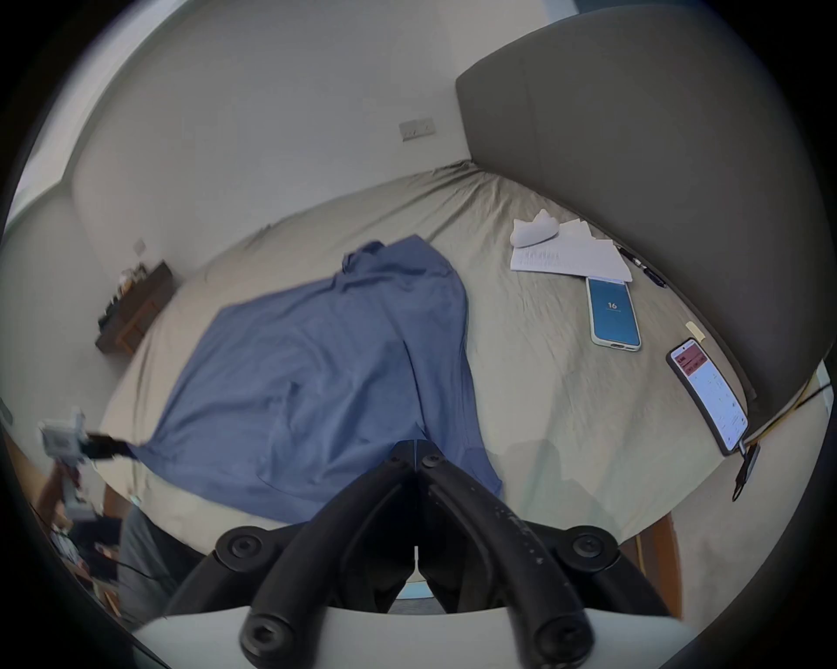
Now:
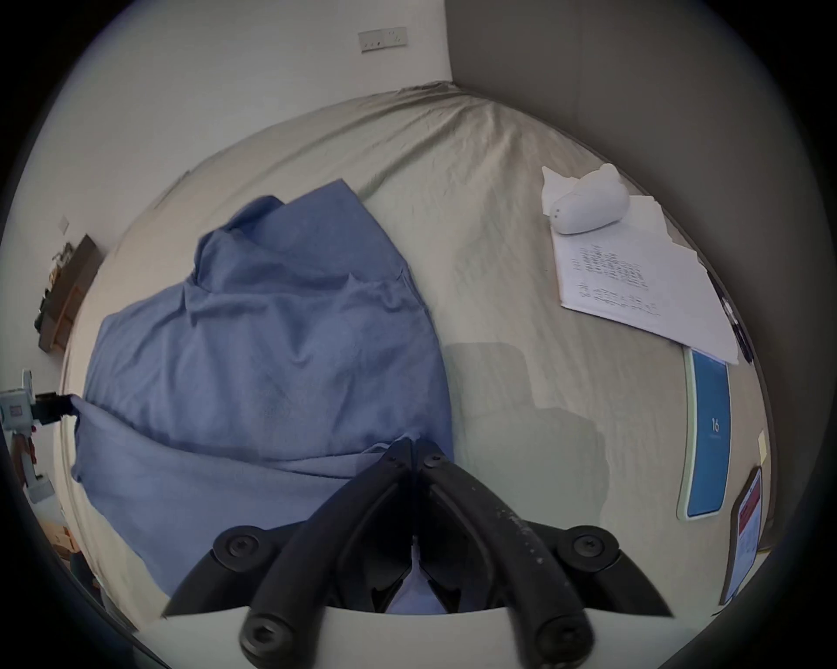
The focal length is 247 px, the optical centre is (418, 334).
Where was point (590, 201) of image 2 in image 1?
[531, 230]
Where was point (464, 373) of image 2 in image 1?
[472, 289]
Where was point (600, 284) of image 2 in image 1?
[532, 261]
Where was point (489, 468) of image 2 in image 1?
[481, 310]
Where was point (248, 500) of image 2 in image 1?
[384, 335]
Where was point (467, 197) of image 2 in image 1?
[475, 239]
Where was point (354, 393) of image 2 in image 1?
[433, 295]
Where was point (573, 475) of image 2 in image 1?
[515, 313]
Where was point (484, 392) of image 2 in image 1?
[479, 293]
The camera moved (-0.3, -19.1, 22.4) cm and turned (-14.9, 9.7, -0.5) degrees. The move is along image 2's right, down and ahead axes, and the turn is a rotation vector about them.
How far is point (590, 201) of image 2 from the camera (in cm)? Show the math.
Same point in image 1: (531, 230)
Lens distortion: too large to triangulate
Depth by eye ≈ 17.0 cm
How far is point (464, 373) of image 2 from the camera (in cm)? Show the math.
Same point in image 1: (472, 289)
Lens distortion: small
Corrected for the turn = (472, 289) rotated by (14.9, -9.7, 0.5) degrees = (433, 220)
Disparity in y = 220 − 373 = -153 px
Pixels from centre = 220 − 334 = -114 px
Depth = (focal length × move down − pixels from centre × move ahead) / disparity = (247 × (-19.1) − (-114) × 22.4) / (-153) = (-4717.7 − (-2553.6)) / (-153) = -2164.1 / (-153) = 14.1 cm
